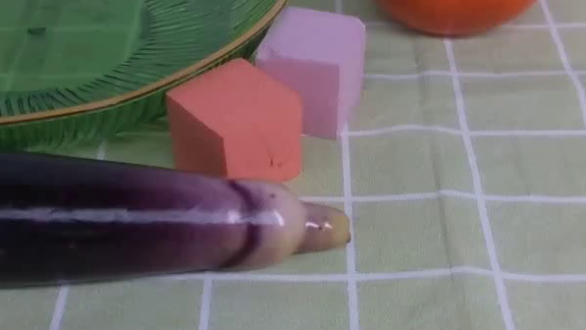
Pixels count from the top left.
Question: Depth to pixel x=148, y=56, please. I need it in inches.
Answer: around 15.5 inches

Question: I want to know how far pixel x=328, y=184 is from the camera. I need it in inches.
Answer: around 13.0 inches

Question: Need depth of pixel x=359, y=5 from the camera. I need it in inches.
Answer: around 16.9 inches

Question: How far is it from pixel x=533, y=65 over to pixel x=328, y=184 in inches?
Answer: around 4.6 inches

Question: Guess how far pixel x=371, y=60 is from the lens. I need it in inches.
Answer: around 15.5 inches

